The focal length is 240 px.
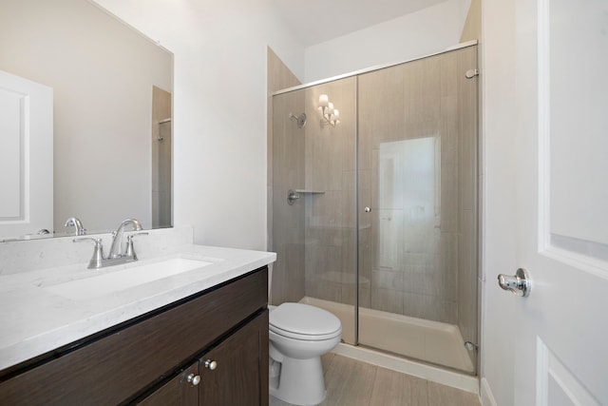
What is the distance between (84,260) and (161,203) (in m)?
0.36

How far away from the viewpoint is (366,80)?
1933mm

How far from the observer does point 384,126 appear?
200 centimetres

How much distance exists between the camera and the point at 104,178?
95cm

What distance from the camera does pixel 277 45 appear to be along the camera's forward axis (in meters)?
2.09

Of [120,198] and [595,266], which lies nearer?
[595,266]

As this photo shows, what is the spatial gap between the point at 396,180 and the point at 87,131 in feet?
6.22

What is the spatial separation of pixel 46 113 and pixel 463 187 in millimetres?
2130

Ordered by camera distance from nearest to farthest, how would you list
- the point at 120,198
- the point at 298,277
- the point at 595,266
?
the point at 595,266, the point at 120,198, the point at 298,277

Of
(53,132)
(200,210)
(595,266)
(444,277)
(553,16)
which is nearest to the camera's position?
(595,266)

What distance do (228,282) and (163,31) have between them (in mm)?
1190

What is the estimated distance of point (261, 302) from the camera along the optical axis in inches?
36.4

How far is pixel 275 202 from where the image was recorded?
2027 mm

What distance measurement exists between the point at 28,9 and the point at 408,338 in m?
2.50

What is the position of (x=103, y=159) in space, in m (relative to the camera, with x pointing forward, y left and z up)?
(0.95, 0.79, 0.17)

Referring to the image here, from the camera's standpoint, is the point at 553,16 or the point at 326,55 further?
the point at 326,55

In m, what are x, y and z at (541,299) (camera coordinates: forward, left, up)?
(0.45, -0.44, -0.18)

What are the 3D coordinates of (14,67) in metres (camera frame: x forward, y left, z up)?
(0.74, 0.88, 0.41)

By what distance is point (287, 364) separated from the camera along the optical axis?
4.37 feet

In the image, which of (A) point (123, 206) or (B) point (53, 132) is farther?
(A) point (123, 206)

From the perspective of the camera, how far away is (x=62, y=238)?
81 cm

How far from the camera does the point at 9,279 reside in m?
0.68

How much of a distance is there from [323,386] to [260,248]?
95cm
